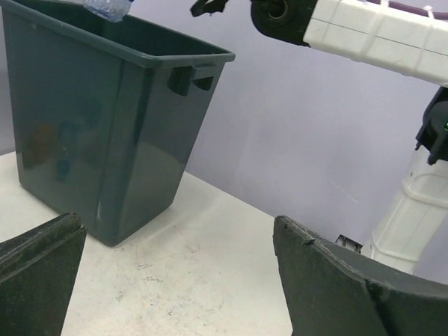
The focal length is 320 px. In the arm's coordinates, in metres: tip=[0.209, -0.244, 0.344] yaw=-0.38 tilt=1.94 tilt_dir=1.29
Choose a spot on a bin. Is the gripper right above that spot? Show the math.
Bin: at (113, 82)
Going straight down, the gripper lands: below the picture
Offset right in the picture ≈ -0.089 m
Offset up in the picture ≈ 0.301 m
Picture right, in the arm's axes = (cos(yaw), sin(yaw)) = (cos(-0.38), sin(-0.38)) = (0.929, -0.371)
Picture up, in the arm's axes = (-sin(yaw), cos(yaw)) = (0.371, 0.929)
Move = offset right * picture right + offset up * picture up = -0.089 * (0.929, -0.371) + 0.301 * (0.371, 0.929) = (0.029, 0.313) m
Goal = tip + move = (0.209, -0.244) + (0.029, 0.313) = (0.238, 0.069) m
Distance to move = sqrt(0.029^2 + 0.313^2) = 0.314 m
Lined up (within 0.02 m)? 0.314 >= 0.02, so no
